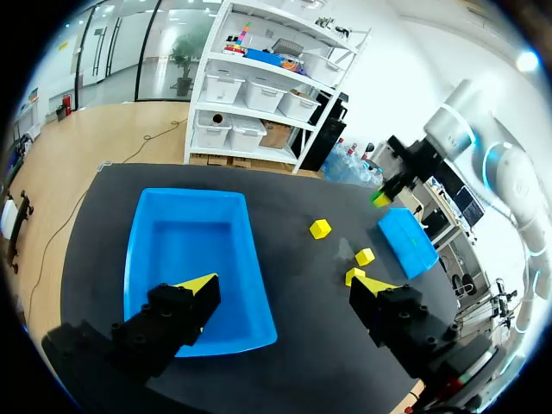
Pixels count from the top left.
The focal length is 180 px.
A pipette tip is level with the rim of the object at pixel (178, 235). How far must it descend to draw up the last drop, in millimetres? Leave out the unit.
67
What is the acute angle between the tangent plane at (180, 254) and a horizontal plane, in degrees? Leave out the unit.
0
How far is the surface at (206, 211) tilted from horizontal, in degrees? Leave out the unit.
88
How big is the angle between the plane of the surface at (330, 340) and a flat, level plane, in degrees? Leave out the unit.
0
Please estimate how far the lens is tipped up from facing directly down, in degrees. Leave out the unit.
48
